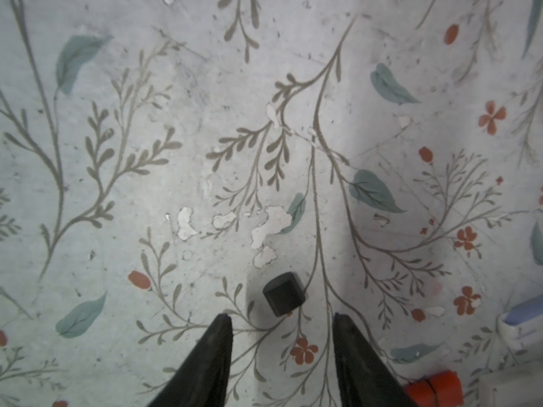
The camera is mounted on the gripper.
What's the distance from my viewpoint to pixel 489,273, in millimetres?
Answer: 122 millimetres.
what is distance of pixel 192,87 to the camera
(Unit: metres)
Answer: 0.096 metres.
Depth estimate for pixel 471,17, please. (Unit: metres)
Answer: 0.095 metres.
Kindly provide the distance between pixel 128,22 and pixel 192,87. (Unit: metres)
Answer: 0.031 metres.
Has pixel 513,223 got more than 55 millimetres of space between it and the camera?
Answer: Yep.
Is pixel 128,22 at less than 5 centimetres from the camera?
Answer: Nope.
